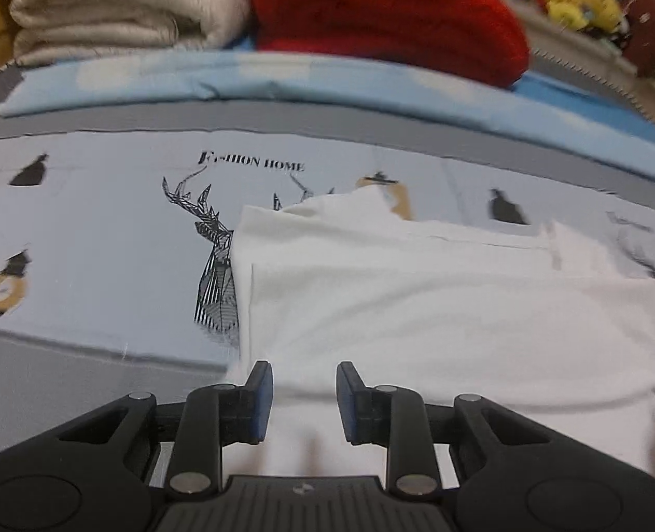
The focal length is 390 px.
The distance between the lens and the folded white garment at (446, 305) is 33.7 cm.
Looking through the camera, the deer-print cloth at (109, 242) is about 34.1 cm away.
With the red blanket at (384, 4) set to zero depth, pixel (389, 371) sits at -30.3 cm.
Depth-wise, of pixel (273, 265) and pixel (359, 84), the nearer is pixel (273, 265).
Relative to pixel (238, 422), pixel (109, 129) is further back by 37.2 cm.
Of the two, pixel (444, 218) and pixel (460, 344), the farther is pixel (444, 218).
